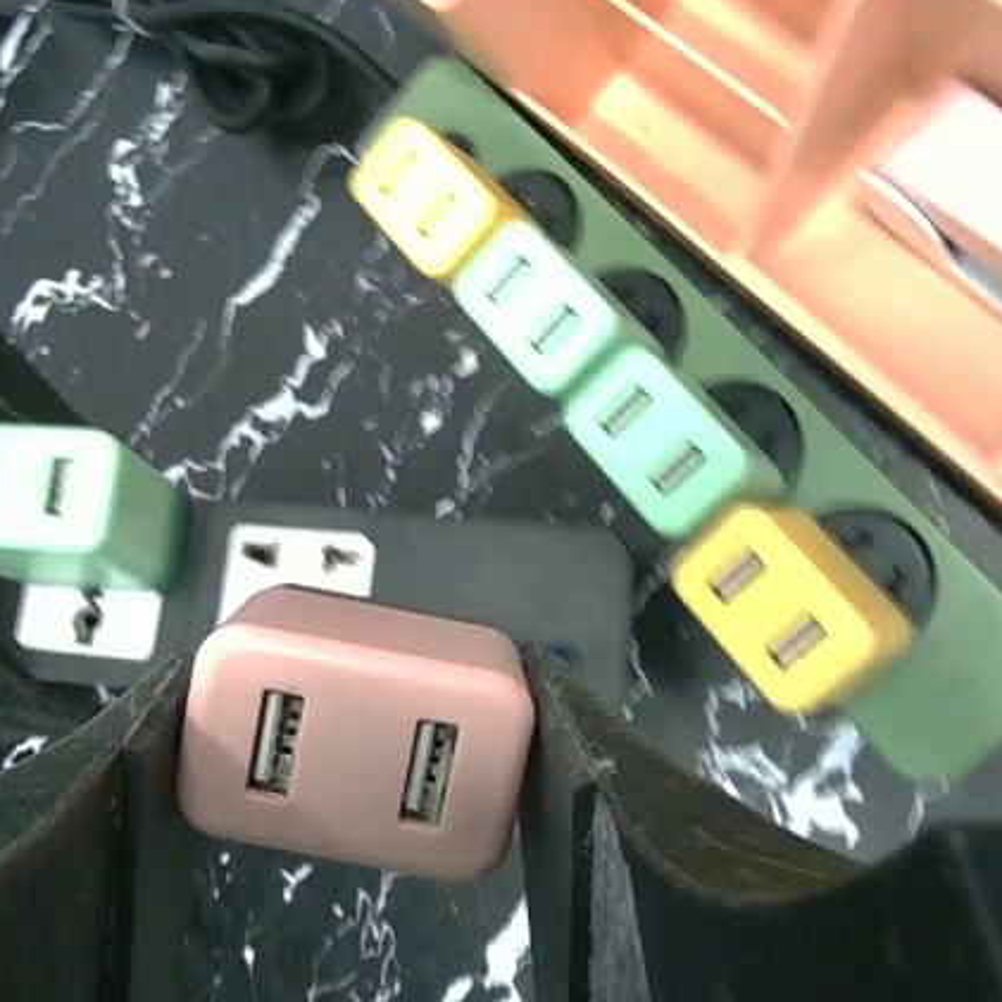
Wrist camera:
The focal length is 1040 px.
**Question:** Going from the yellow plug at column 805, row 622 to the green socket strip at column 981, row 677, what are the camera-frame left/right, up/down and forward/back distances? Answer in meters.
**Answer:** 0.050 metres right, 0.014 metres down and 0.027 metres forward

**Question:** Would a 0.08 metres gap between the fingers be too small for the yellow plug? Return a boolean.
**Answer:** false

